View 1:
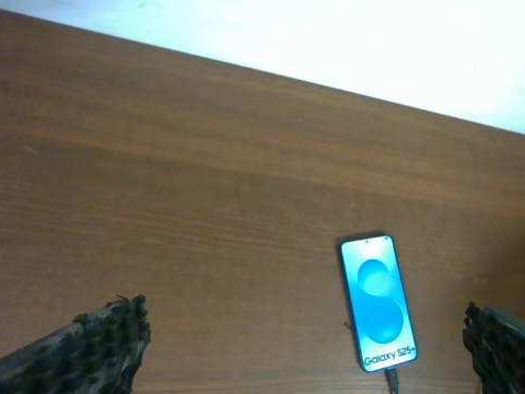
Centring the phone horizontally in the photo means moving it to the left.
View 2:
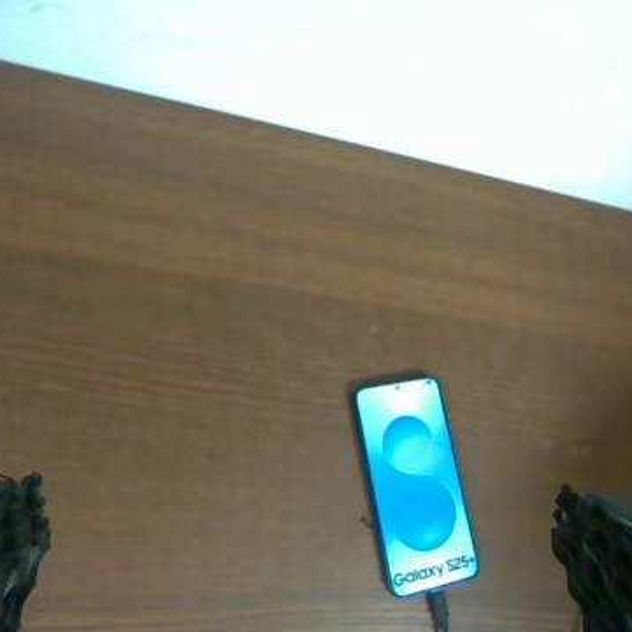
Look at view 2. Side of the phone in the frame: right.
